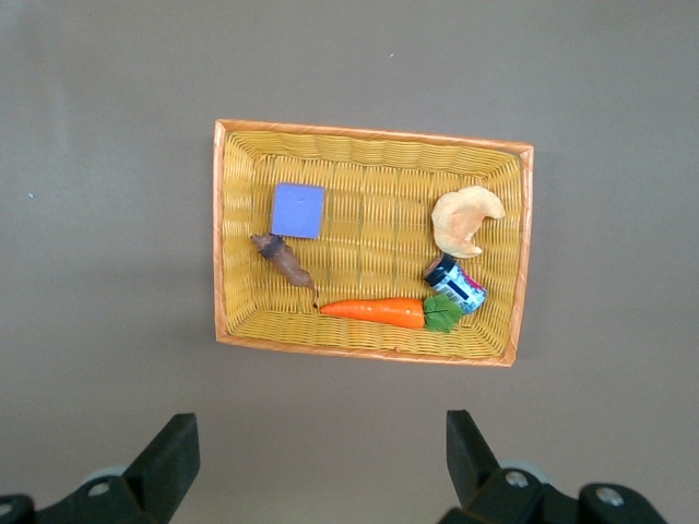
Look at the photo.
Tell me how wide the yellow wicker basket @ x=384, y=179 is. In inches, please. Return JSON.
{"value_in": 15.4}
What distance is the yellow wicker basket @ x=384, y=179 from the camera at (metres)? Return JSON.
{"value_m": 0.575}
